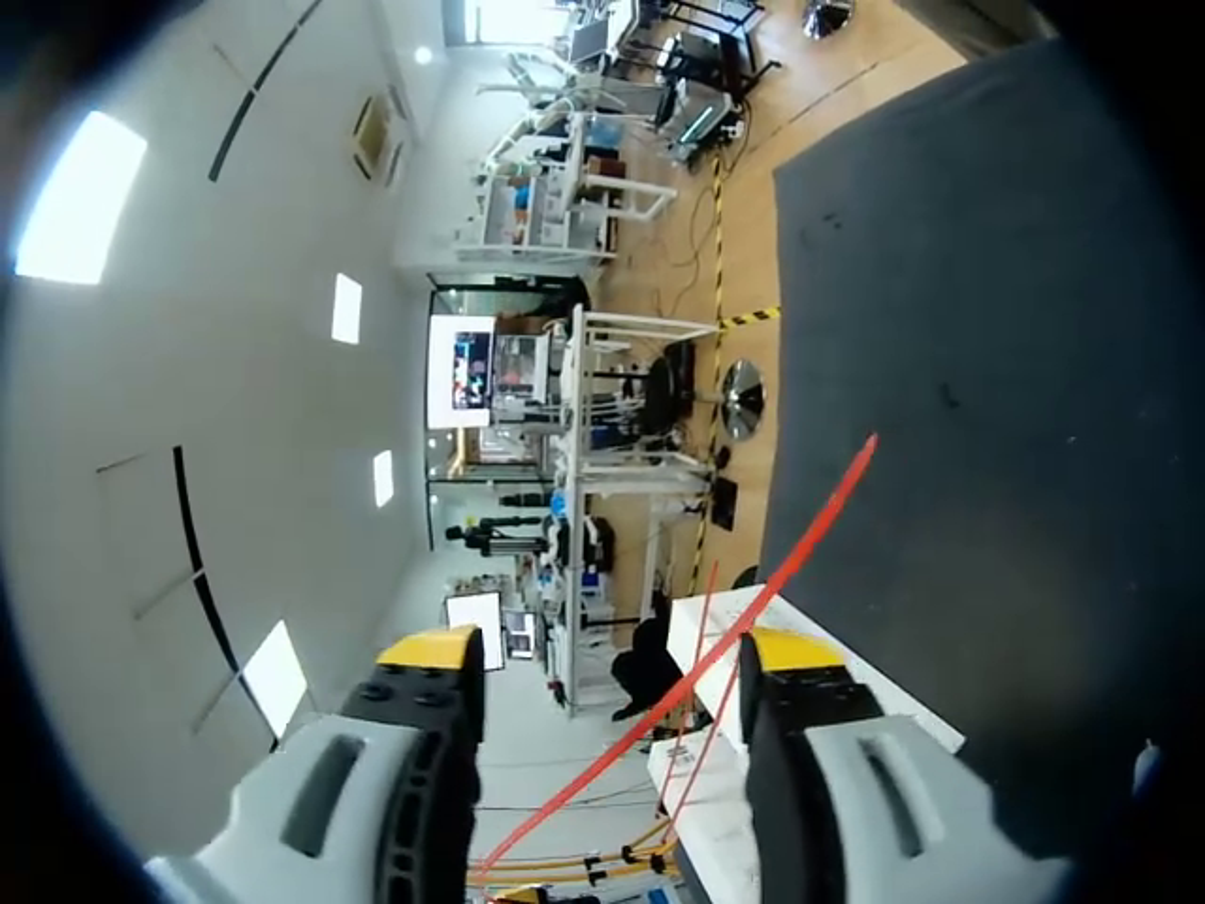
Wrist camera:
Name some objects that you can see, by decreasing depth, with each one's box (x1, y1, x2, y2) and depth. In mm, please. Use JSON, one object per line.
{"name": "white shelf", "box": [456, 168, 616, 271], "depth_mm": 3911}
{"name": "black tripod", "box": [444, 518, 550, 557], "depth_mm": 3902}
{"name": "computer monitor", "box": [505, 612, 537, 659], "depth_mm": 2415}
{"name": "white table", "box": [555, 113, 678, 222], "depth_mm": 2158}
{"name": "large display screen", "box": [427, 315, 495, 429], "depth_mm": 1932}
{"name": "silver round metal base", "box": [721, 360, 764, 441], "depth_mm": 1729}

